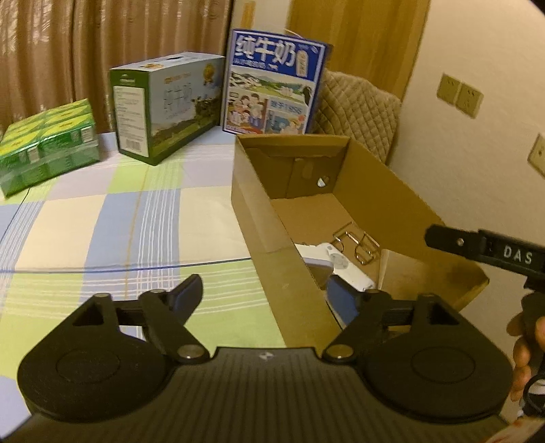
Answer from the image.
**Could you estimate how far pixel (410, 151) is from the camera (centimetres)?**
79.7 cm.

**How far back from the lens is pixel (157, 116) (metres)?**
0.435 m.

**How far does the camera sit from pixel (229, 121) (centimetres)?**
62.5 cm.

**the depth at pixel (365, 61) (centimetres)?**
64.1 cm.

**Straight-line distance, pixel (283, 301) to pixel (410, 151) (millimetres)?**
812 mm.

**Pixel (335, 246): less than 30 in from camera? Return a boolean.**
True

